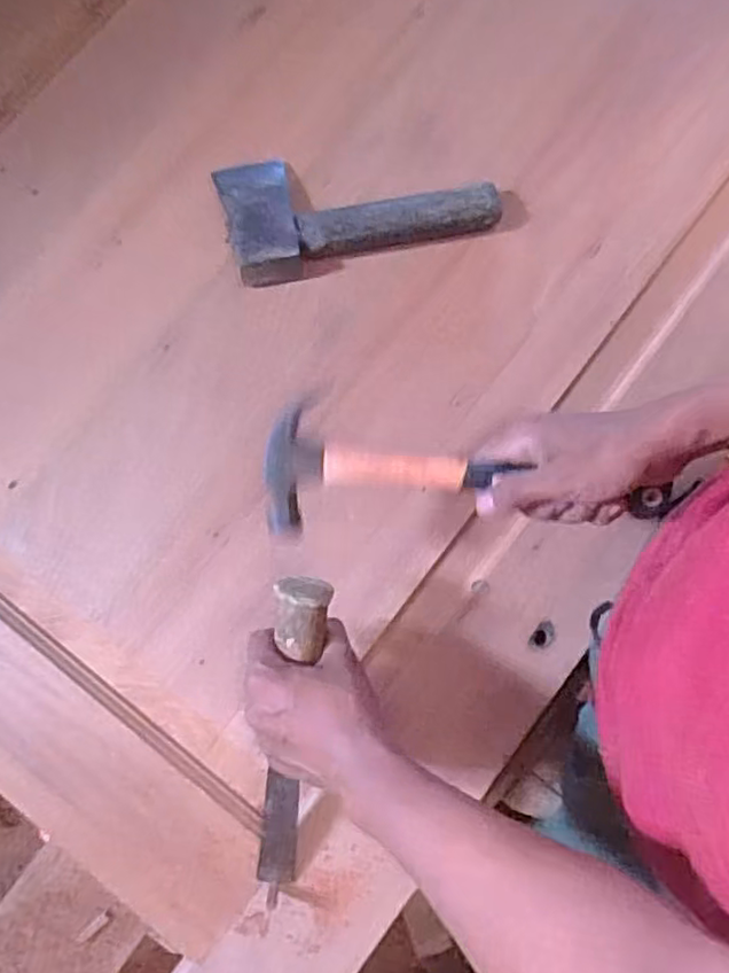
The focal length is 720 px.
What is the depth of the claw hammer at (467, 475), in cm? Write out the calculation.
Edges: (267, 505), (672, 485)
Physical span across the view ≈ 27.6 cm
Span in the image = √((672 − 267)² + (505 − 485)²) = 405 px
Depth = focal length × physical span / span in the image = 720 × 27.6 / 405 = 49.1 cm
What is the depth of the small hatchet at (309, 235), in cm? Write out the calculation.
Edges: (227, 241), (495, 187)
Physical span across the view ≈ 24.4 cm
Span in the image = √((495 − 227)² + (241 − 187)²) = 273 px
Depth = focal length × physical span / span in the image = 720 × 24.4 / 273 = 64.4 cm
